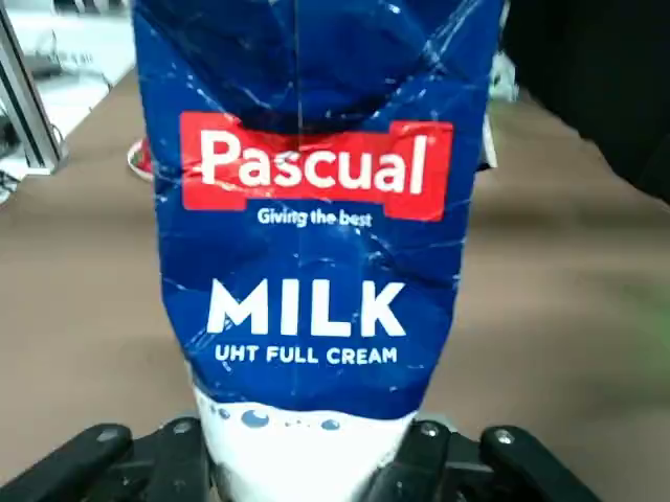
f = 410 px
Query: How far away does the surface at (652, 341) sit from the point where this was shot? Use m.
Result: ~0.521 m
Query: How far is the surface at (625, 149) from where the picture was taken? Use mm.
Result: ~900 mm
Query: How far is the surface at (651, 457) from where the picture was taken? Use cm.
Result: ~40.6 cm
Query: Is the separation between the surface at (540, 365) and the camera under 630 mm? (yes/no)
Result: Yes
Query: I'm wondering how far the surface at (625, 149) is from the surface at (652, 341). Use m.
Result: ~0.569 m
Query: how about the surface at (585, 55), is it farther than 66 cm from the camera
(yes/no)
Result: Yes
